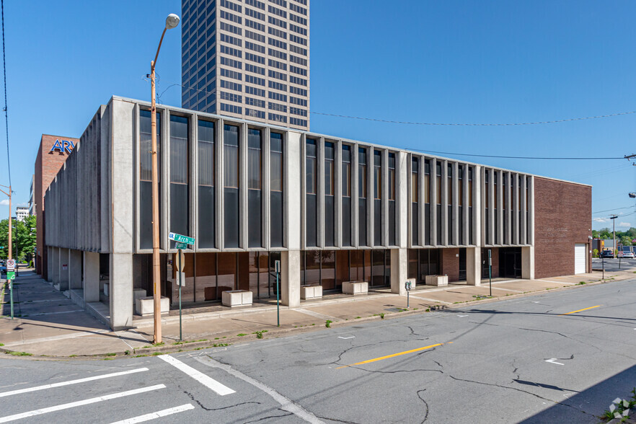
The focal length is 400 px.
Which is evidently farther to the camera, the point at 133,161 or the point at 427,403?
the point at 133,161

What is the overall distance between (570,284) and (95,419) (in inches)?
1380

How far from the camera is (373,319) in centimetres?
1797

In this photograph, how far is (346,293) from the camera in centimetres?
2522

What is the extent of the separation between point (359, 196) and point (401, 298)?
6.65 metres

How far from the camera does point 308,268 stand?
2519cm

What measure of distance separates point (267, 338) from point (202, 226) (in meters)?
5.84

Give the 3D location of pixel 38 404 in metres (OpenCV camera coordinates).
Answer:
(-5.77, 3.97, 8.27)

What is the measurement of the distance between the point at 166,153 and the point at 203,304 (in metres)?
8.65

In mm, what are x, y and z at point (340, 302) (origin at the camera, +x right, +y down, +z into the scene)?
(1272, 5067, 22406)

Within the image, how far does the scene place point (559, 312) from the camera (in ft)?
63.6

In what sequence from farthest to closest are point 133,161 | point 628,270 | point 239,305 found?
point 628,270 > point 239,305 > point 133,161

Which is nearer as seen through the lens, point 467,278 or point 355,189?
point 355,189

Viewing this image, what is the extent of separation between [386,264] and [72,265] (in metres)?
22.0

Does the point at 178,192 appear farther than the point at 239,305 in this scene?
No

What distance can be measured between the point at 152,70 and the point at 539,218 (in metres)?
34.9

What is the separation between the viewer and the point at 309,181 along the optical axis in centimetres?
2120

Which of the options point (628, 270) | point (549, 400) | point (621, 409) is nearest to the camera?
point (621, 409)

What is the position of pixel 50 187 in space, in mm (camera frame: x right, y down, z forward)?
(-22614, -2045, 33875)

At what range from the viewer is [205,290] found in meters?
21.6

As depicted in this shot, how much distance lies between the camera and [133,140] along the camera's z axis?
15703 millimetres

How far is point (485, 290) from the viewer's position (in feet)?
91.3

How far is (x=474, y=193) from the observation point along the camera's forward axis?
30094 mm
